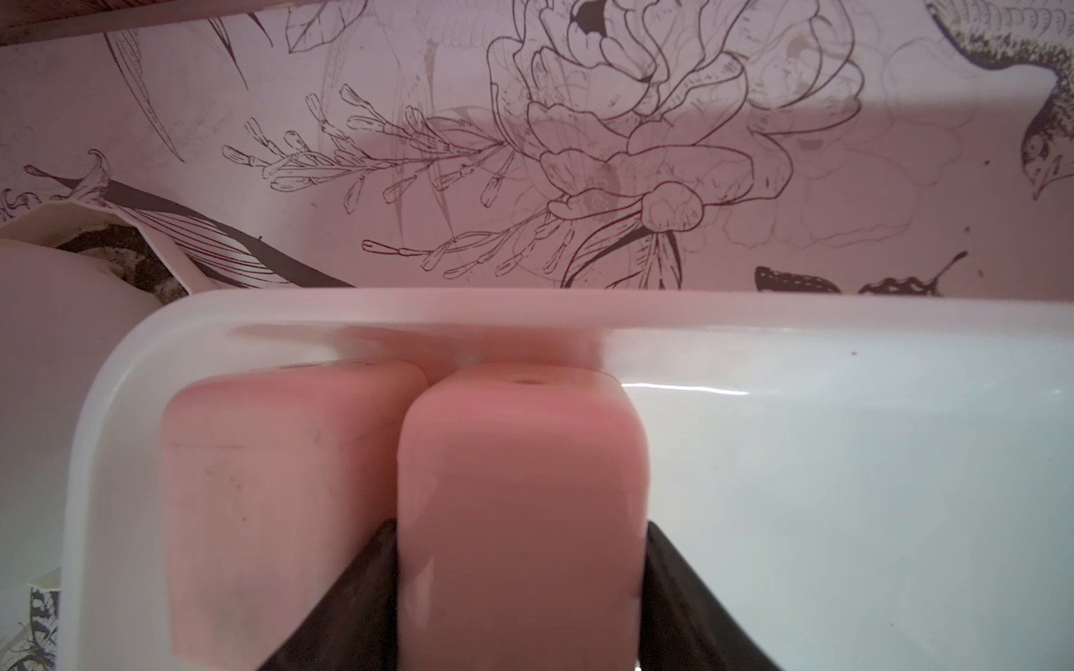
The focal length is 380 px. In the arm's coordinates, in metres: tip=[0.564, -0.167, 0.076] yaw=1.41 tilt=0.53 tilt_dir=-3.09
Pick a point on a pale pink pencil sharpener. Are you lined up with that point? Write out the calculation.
Pale pink pencil sharpener: at (523, 464)
Spot straight below the gripper: (519, 540)
Offset right in the image ≈ 0.004 m
Offset up in the image ≈ 0.025 m
Image right, in the arm's axes = (cos(yaw), sin(yaw)) = (cos(1.41), sin(1.41)) = (0.160, 0.987)
Image up, in the arm's axes = (-sin(yaw), cos(yaw)) = (-0.987, 0.160)
Move = offset right × image right + offset up × image up = 0.004 × (0.160, 0.987) + 0.025 × (-0.987, 0.160) = (-0.024, 0.008) m
New position = tip + move = (0.564, -0.167) + (-0.024, 0.008) = (0.540, -0.159) m
Distance to move = √((-0.024)² + 0.008²) = 0.025 m
Lined up (within 0.02 m)? 0.025 ≥ 0.02, so no
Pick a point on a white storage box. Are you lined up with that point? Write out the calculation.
White storage box: at (406, 308)
Spot straight below the gripper: (519, 540)
Offset right in the image ≈ -0.024 m
Offset up in the image ≈ 0.055 m
Image right, in the arm's axes = (cos(yaw), sin(yaw)) = (cos(1.41), sin(1.41)) = (0.160, 0.987)
Image up, in the arm's axes = (-sin(yaw), cos(yaw)) = (-0.987, 0.160)
Move = offset right × image right + offset up × image up = -0.024 × (0.160, 0.987) + 0.055 × (-0.987, 0.160) = (-0.058, -0.015) m
New position = tip + move = (0.564, -0.167) + (-0.058, -0.015) = (0.506, -0.182) m
Distance to move = √((-0.058)² + (-0.015)²) = 0.060 m
Lined up (within 0.02 m)? 0.060 ≥ 0.02, so no
